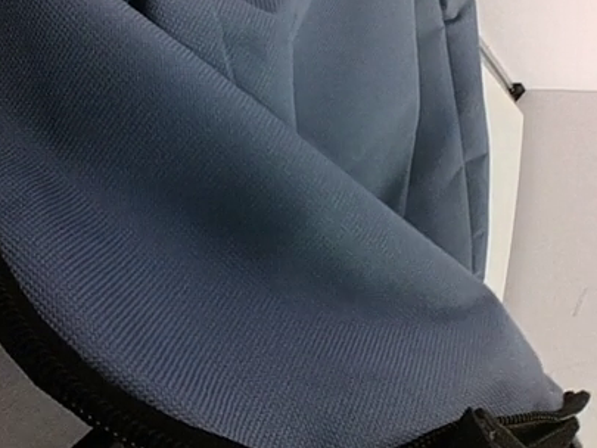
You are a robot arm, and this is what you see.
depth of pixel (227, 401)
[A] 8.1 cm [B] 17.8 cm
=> A
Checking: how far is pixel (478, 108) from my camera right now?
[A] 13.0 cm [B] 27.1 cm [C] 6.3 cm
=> B
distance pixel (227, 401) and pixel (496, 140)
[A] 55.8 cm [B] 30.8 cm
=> A
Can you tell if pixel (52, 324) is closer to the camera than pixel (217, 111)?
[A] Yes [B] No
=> A
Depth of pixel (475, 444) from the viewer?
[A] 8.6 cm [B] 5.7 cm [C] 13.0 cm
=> A
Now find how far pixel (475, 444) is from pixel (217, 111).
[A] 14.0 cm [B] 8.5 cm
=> B
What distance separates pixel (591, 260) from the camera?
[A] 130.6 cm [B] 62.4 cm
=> B
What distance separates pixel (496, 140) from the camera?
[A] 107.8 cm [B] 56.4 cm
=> B
